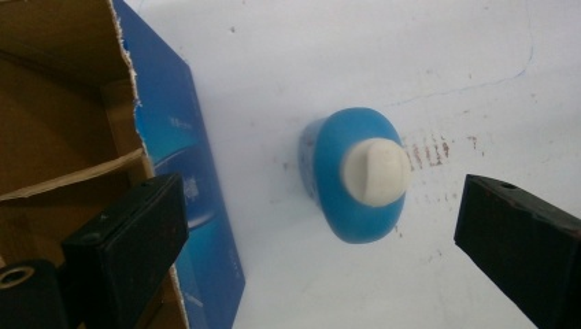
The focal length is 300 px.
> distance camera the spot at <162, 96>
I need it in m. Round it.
It's roughly 0.21 m from the lens.
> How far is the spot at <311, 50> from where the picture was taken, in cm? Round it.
Roughly 34 cm from the viewpoint.
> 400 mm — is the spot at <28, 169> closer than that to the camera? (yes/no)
yes
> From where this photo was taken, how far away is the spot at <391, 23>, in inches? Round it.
Its depth is about 13 in.
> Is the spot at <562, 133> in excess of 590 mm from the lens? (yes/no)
no
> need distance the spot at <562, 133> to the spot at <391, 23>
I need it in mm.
It's about 244 mm.
